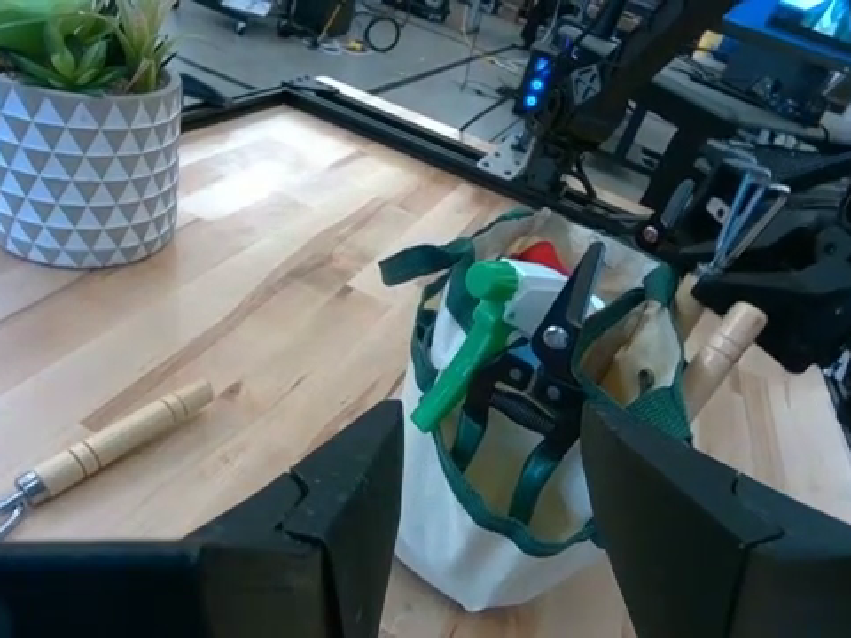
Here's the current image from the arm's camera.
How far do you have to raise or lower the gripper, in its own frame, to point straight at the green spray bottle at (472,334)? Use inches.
1.0 down
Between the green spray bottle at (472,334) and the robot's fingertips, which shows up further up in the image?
the green spray bottle at (472,334)
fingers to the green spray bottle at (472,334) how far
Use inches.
4.5
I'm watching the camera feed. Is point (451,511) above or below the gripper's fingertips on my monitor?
below
